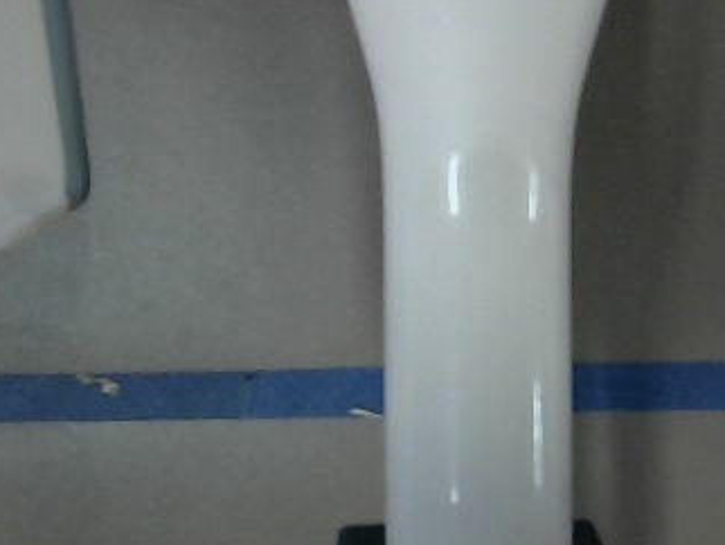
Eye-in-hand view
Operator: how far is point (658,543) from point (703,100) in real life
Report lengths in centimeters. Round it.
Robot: 9 cm.
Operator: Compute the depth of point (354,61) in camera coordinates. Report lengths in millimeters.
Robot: 183 mm.
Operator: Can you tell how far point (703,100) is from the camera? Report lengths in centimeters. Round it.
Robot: 18 cm.
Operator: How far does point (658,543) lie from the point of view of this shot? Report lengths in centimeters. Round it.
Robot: 21 cm.
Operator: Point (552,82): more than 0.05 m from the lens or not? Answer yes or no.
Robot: Yes.
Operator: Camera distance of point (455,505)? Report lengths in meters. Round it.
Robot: 0.13 m.
